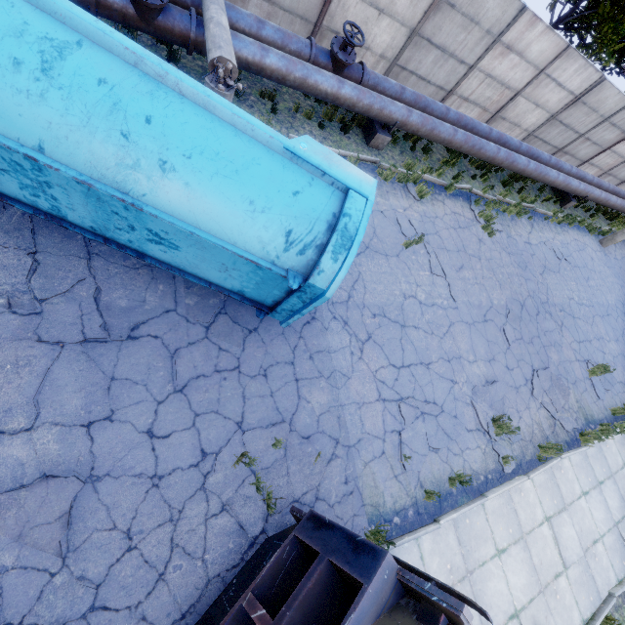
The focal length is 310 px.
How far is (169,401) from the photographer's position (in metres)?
4.66

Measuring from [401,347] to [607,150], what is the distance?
19.6 meters

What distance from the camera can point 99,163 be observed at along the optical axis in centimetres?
321

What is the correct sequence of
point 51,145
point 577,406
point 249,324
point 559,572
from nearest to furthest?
point 51,145
point 249,324
point 559,572
point 577,406

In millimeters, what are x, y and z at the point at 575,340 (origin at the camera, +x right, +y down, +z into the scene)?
(9573, 1012, 11367)

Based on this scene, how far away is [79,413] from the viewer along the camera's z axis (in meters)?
4.10

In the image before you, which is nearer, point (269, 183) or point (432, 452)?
point (269, 183)

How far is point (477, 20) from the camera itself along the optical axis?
9.61 metres

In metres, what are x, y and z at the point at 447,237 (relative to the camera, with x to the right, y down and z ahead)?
(4.25, -2.35, 9.83)

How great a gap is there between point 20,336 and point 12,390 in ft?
2.30

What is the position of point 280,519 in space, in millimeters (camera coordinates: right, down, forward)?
(-487, 3170, 4797)

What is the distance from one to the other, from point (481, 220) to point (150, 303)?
11199mm

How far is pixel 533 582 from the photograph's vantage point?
6.61 meters

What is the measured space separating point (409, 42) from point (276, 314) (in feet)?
33.7

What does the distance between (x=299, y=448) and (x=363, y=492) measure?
1.49 m

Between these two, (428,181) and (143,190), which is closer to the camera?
(143,190)

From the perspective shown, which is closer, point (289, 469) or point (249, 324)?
point (289, 469)

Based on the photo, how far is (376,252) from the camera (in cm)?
801

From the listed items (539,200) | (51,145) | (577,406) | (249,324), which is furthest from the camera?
(539,200)

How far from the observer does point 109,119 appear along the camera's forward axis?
10.1ft

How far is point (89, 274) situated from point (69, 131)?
2.30 metres

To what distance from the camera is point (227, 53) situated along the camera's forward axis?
17.7ft

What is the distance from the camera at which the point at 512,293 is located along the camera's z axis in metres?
10.5
